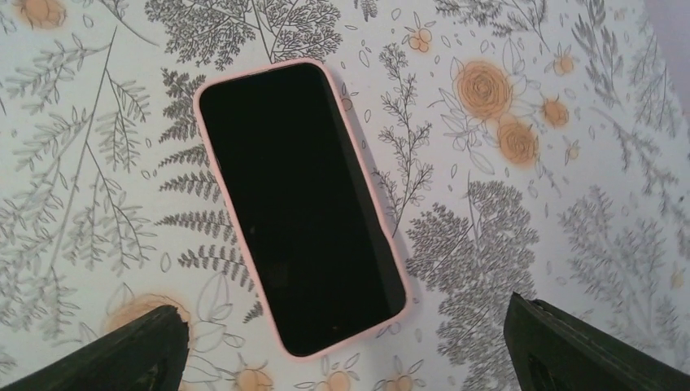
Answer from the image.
Would a 46 mm slot accommodate the pink phone case widthwise? (yes/no)
Answer: no
What's the real length of the pink phone case, longest dimension? Report lengths in mm. Just the number.
Answer: 152
Identify the one closer to the camera: the pink phone case or the floral cloth.
Answer: pink phone case
